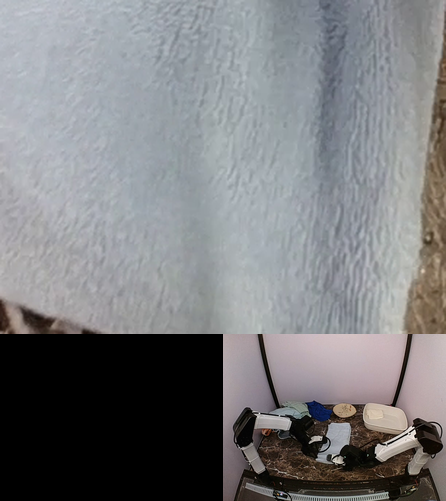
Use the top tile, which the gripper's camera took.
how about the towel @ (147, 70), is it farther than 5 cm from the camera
yep
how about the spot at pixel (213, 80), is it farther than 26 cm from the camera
nope
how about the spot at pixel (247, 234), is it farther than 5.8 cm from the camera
yep
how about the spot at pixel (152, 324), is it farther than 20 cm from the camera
nope
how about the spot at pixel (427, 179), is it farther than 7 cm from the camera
yep
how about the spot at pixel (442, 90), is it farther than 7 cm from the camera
yep
